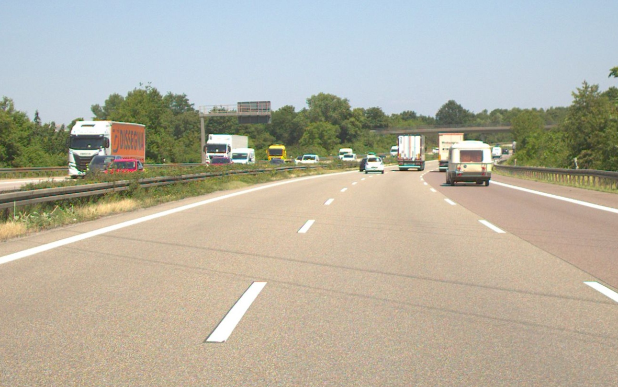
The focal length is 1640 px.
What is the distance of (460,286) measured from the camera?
18.2 metres

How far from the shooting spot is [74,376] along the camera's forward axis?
1095 cm

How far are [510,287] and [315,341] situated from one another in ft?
17.2

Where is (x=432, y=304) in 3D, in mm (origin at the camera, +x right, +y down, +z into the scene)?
(1217, 1077, 16101)

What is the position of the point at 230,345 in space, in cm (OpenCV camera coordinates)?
(-60, 116, 1262)

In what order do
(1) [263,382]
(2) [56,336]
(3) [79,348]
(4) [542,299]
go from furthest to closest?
(4) [542,299], (2) [56,336], (3) [79,348], (1) [263,382]

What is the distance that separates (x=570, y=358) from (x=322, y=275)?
7747 millimetres

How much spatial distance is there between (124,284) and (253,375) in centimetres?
765

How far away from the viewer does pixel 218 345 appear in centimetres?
1258

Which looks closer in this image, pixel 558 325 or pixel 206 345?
pixel 206 345

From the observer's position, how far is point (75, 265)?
843 inches

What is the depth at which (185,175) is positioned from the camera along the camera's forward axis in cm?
6241

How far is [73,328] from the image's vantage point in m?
13.9

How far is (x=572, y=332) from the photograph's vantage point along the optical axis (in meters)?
13.5

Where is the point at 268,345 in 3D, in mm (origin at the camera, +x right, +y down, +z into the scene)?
(-311, 1155, 12617)

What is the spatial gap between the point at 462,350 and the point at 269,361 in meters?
1.64

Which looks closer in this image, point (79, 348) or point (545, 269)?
point (79, 348)

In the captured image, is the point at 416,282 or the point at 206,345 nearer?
the point at 206,345

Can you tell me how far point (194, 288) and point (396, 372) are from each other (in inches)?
264

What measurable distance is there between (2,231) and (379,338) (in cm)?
1721

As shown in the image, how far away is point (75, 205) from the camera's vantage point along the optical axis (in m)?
39.2

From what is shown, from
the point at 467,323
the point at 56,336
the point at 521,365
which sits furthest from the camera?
the point at 467,323

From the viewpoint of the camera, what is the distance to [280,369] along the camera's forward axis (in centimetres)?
1127
